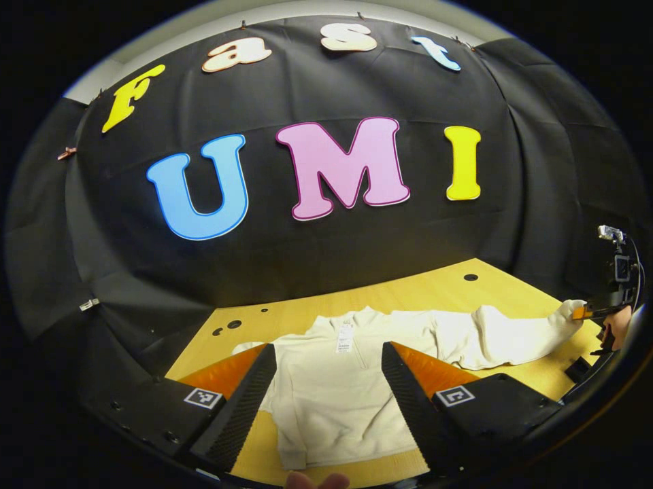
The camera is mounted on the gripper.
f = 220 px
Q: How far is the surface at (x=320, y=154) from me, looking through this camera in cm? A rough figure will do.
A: 54
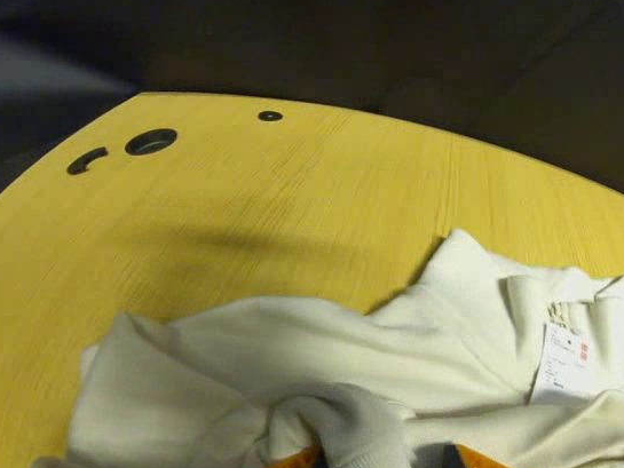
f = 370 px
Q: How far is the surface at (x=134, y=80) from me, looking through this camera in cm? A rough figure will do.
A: 41
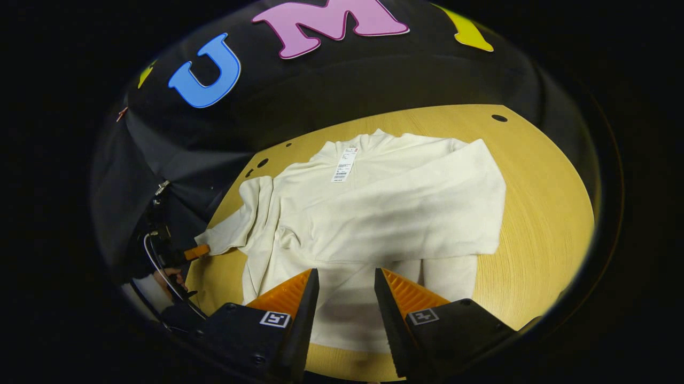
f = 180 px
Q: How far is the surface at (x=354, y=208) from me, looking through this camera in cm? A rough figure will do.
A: 29
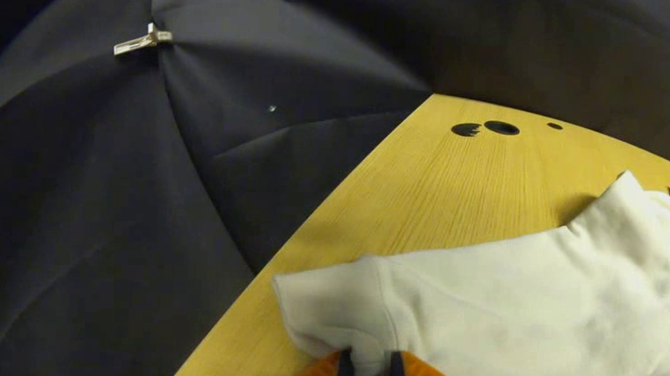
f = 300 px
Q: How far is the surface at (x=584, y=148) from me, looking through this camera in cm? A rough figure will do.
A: 31
